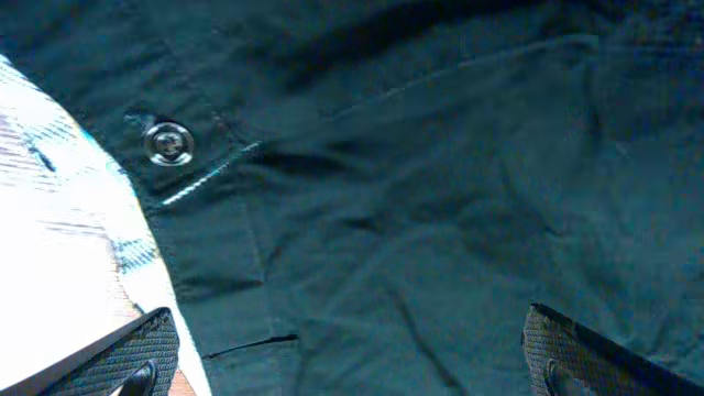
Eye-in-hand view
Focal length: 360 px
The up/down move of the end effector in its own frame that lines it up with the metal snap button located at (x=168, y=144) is 0.030 metres up.
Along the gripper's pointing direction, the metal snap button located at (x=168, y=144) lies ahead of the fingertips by 0.062 metres.
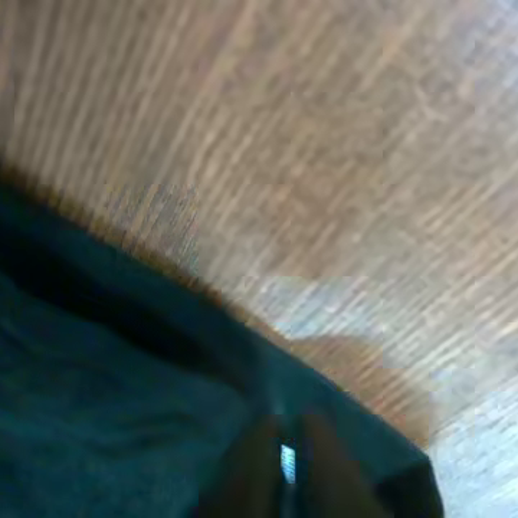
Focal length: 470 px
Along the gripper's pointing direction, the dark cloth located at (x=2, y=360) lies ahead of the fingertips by 0.028 metres.
